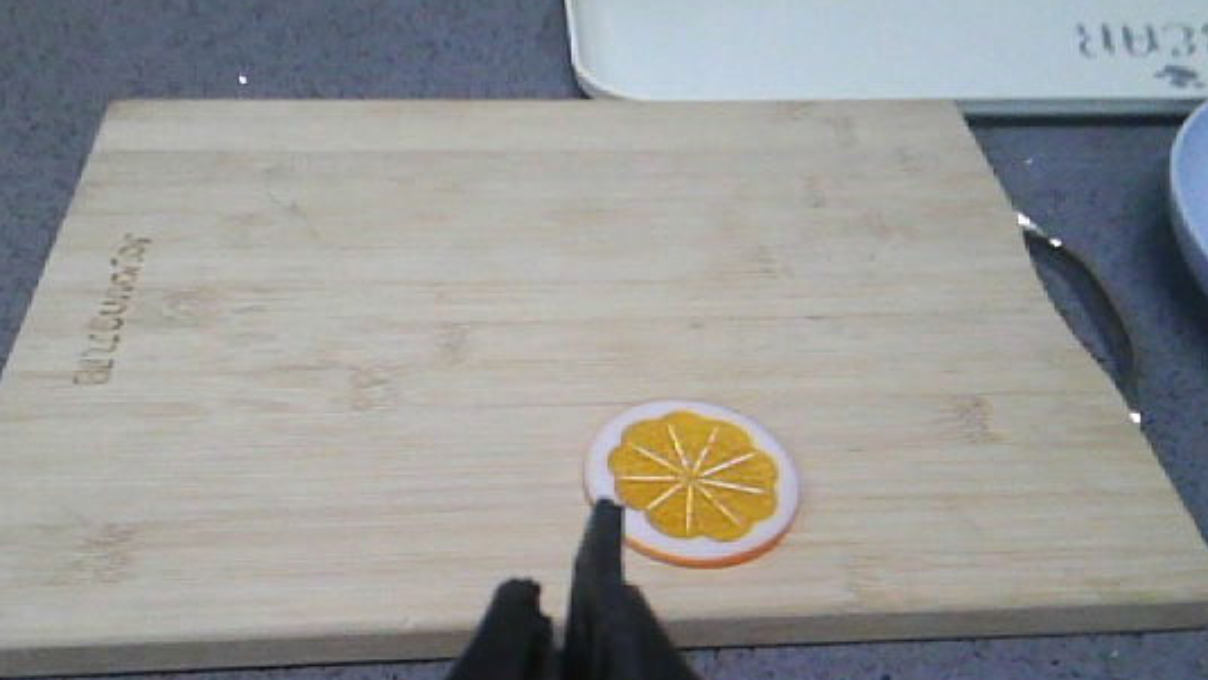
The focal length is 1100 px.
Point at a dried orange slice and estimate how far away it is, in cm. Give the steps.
Location: (705, 482)
Edges: (588, 483), (798, 483)
Apparent size = 798 − 588 = 210 px
Actual size ≈ 5.7 cm
Distance = focal length × actual size ÷ apparent size = 1100 × 5.7 ÷ 210 = 29.9 cm
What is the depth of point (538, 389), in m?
0.327
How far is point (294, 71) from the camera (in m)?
0.482
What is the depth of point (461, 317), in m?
0.348
